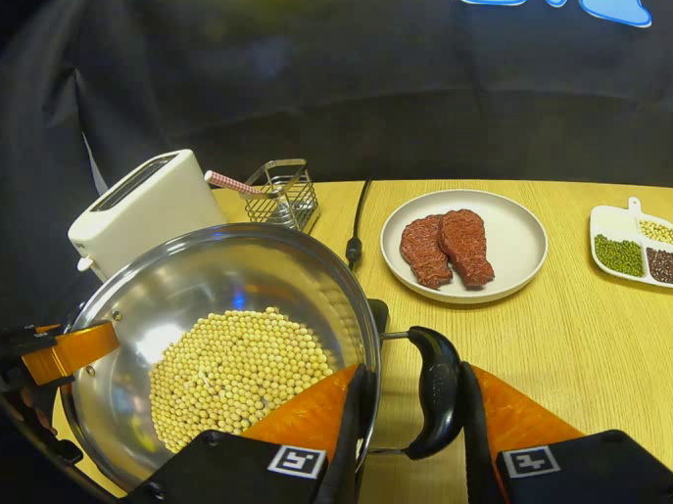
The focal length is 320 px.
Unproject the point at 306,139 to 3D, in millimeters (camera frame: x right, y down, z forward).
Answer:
(-66, -240, 566)

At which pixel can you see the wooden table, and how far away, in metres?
(664, 366), 0.162 metres

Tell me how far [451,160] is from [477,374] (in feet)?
1.574

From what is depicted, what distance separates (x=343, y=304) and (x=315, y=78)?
1.562 feet

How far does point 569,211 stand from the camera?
37.3cm

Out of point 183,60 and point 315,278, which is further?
point 183,60

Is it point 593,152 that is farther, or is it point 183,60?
point 183,60

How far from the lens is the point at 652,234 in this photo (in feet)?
0.893

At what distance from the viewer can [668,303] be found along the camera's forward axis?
0.679 ft

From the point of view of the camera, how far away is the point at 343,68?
0.444 metres

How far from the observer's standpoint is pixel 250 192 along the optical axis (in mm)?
404

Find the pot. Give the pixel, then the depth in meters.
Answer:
[222,279], 0.261 meters

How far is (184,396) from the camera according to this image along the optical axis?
0.667ft

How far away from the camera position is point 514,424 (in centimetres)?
7.7

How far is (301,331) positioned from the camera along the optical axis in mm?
228

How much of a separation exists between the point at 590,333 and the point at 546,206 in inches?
9.83

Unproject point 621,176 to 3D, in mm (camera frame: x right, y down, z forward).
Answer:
(526, -161, 393)

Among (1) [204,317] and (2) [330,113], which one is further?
(2) [330,113]

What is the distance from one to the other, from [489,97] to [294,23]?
14.39 inches
